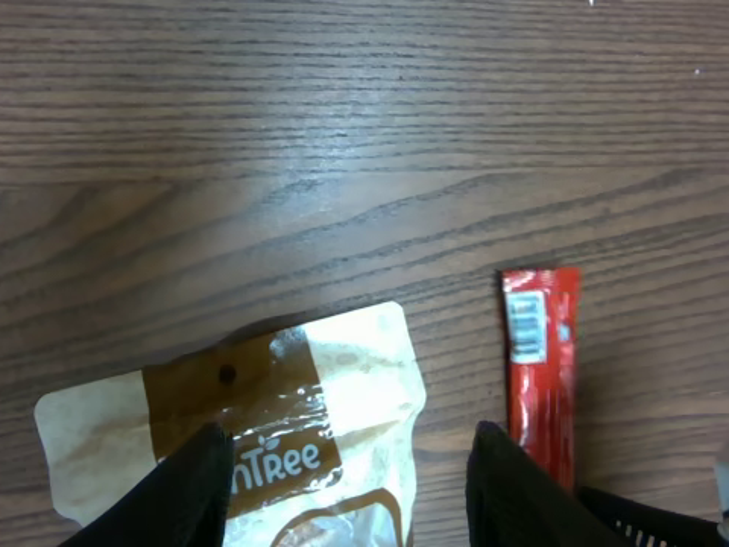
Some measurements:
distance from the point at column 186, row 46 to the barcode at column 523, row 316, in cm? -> Around 18.1 centimeters
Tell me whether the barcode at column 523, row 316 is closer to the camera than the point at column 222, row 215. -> No
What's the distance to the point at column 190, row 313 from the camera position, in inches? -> Around 7.8 inches
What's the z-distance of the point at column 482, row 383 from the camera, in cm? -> Around 23.6 centimeters
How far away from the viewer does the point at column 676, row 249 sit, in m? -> Around 0.248 meters
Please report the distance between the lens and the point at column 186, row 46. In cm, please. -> Around 18.1 centimeters
